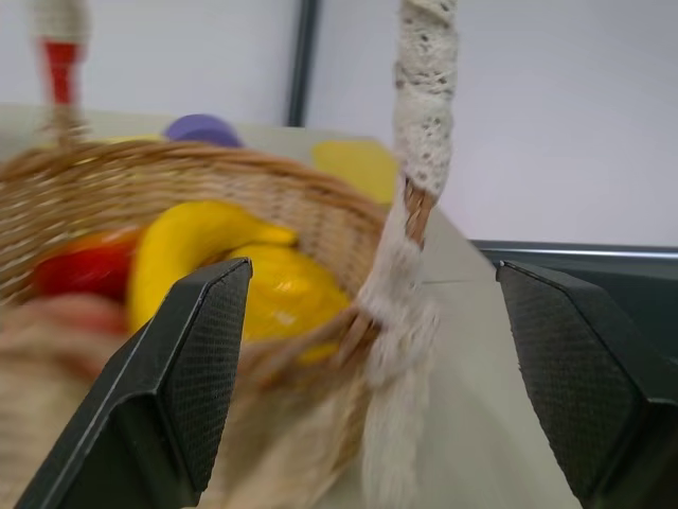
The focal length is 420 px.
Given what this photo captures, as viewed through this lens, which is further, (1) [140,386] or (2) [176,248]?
(2) [176,248]

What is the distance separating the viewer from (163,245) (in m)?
0.201

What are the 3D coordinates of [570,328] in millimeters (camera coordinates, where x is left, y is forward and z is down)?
(-41, 72, 13)

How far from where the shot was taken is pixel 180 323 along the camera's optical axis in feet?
0.218

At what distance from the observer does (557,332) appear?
76 millimetres

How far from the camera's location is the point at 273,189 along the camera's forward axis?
0.923 feet

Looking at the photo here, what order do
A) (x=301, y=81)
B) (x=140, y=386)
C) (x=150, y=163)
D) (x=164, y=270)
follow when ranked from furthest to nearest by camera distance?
(x=301, y=81), (x=150, y=163), (x=164, y=270), (x=140, y=386)

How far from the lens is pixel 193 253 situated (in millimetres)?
213

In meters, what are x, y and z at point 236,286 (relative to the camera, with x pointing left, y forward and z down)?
(0.022, 0.093, 0.007)

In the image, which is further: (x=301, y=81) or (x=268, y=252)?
(x=301, y=81)

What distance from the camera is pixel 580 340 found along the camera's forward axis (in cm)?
6.9

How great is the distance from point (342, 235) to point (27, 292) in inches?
7.20

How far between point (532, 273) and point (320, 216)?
0.646 feet

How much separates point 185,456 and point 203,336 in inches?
0.74

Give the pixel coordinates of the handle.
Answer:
(406, 279)

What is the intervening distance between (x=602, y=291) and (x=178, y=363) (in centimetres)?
7.2

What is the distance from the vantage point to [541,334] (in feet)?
0.268

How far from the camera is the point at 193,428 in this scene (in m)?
0.067
